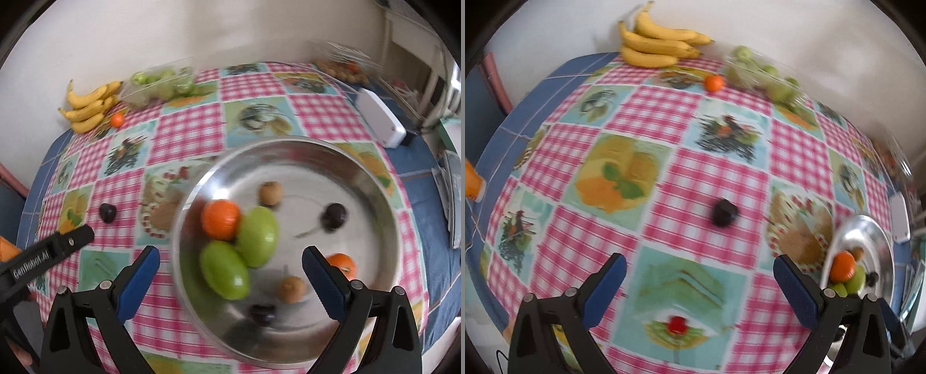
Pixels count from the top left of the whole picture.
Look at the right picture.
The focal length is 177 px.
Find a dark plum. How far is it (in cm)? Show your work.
Location: (724, 213)
Opposite edges: (715, 226), (730, 202)
Apparent span = √((730 − 715)² + (226 − 202)²) = 28 px
True span ≈ 2.8 cm
Distance = focal length × true span / apparent span = 177 × 2.8 / 28 = 17.7 cm
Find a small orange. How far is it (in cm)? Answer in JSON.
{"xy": [714, 82], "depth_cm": 25.0}
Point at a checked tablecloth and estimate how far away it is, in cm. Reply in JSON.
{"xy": [664, 115], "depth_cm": 24.0}
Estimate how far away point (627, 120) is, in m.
0.230
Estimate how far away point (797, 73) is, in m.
0.305
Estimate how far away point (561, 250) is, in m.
0.152
